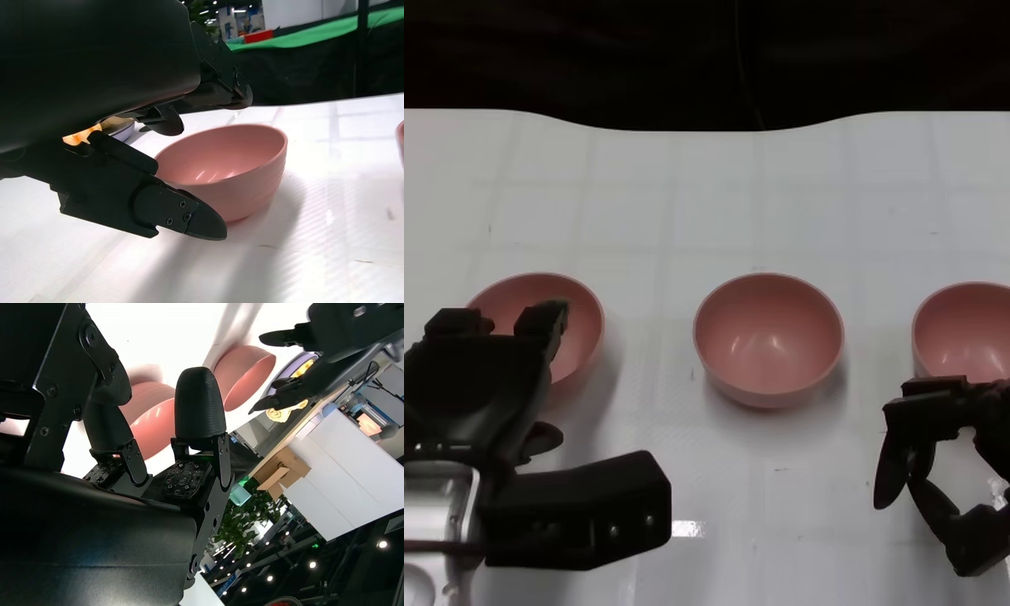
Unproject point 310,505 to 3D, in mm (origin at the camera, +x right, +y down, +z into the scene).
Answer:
(992, 464, 2311)

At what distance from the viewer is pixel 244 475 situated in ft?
3.867

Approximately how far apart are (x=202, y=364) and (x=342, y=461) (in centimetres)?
199.0

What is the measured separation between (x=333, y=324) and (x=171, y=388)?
0.638 feet

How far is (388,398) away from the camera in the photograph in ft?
9.912

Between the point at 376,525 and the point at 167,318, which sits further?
the point at 376,525

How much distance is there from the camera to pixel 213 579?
186.15 inches

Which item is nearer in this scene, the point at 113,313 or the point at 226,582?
the point at 113,313

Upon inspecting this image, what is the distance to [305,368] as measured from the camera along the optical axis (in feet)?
2.178

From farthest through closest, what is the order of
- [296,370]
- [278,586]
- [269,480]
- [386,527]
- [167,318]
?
[278,586] > [386,527] > [269,480] > [296,370] > [167,318]

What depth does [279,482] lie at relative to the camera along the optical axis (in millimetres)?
2320

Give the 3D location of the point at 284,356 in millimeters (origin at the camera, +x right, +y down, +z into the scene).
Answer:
(197, -244, 604)

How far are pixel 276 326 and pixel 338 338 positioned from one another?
0.316 meters

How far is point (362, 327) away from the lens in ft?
0.671

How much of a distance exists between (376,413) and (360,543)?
2128mm

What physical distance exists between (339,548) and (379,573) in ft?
3.201

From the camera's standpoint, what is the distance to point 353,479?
2.014 meters

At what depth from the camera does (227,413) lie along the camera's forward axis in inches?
25.19

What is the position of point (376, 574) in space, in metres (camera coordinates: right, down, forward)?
(1.995, 1.375, 2.851)

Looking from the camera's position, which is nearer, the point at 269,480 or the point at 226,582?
the point at 269,480

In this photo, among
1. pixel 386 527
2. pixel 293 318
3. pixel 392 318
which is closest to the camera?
pixel 392 318

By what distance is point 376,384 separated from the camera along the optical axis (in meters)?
3.077

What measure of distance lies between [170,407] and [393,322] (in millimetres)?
274
